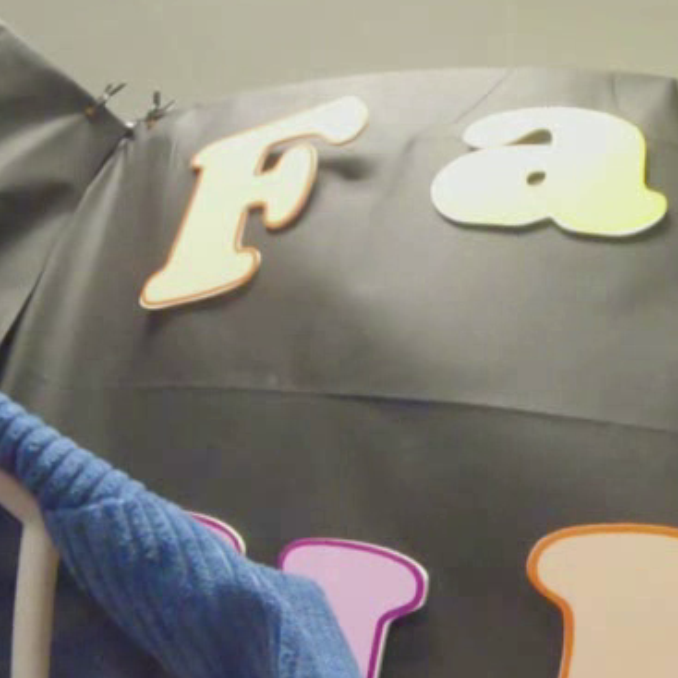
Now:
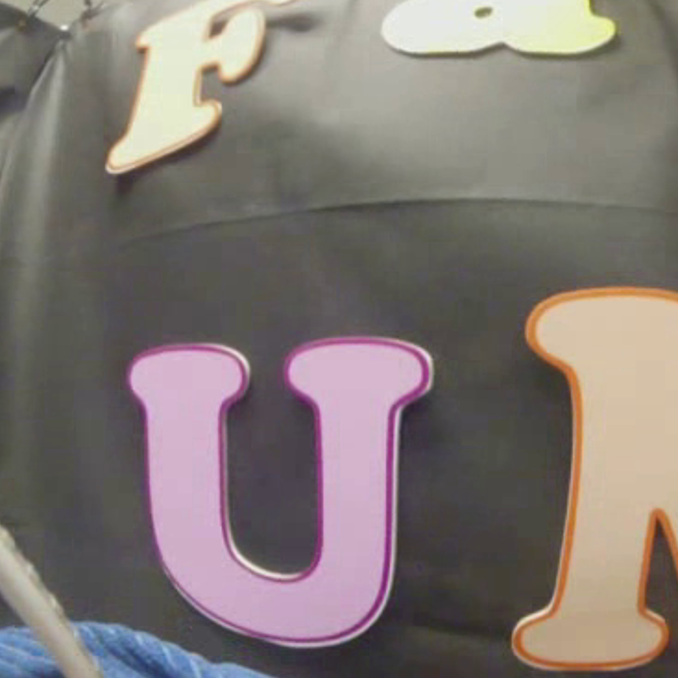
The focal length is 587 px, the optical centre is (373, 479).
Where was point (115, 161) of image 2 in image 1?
[150, 295]
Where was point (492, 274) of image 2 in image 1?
[502, 487]
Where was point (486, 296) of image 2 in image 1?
[494, 509]
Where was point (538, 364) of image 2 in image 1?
[535, 596]
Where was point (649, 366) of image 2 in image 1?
[647, 606]
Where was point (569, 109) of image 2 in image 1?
[607, 305]
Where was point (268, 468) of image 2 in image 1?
hidden
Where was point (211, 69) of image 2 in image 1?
[257, 209]
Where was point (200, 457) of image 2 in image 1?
hidden
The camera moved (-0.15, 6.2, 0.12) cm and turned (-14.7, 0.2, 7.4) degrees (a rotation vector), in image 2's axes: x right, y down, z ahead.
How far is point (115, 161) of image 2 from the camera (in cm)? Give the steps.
Match in image 1: (150, 295)
Lens distortion: too large to triangulate
Depth by eye ≈ 53.5 cm
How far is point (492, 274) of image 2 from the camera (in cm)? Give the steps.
Match in image 1: (502, 487)
Lens distortion: too large to triangulate
Depth by eye ≈ 40.3 cm
